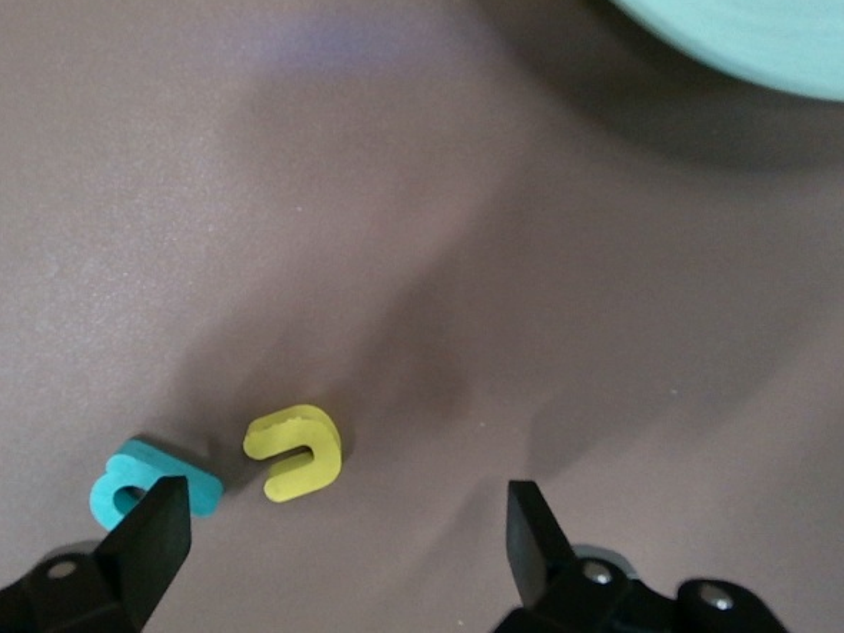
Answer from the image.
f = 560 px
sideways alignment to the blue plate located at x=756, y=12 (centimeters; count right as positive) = 9.9
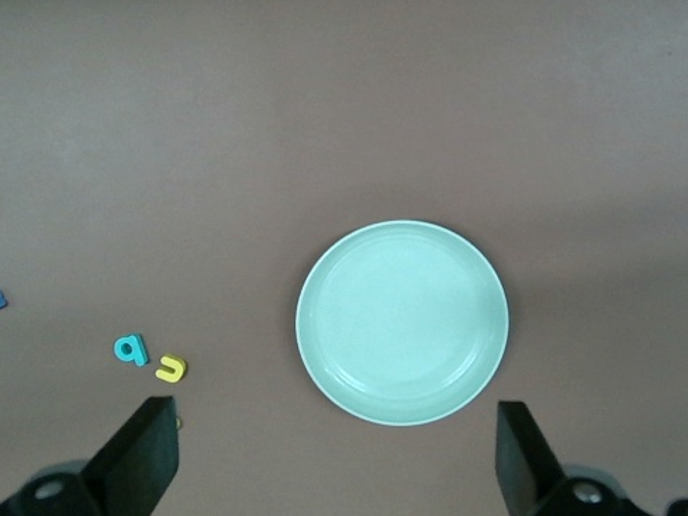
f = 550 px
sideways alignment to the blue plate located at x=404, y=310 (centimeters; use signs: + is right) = 4.0
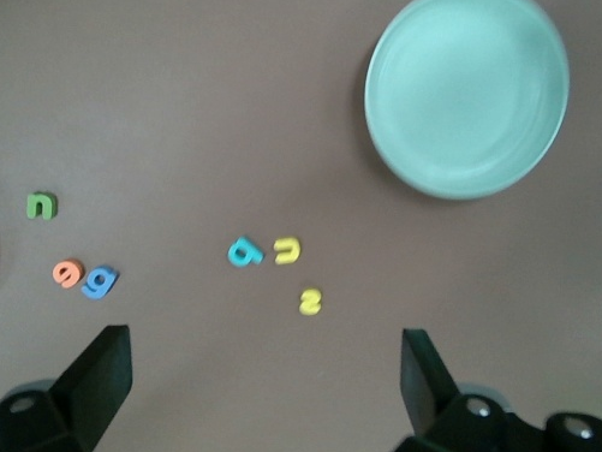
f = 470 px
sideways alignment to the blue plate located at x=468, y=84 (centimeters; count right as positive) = 17.9
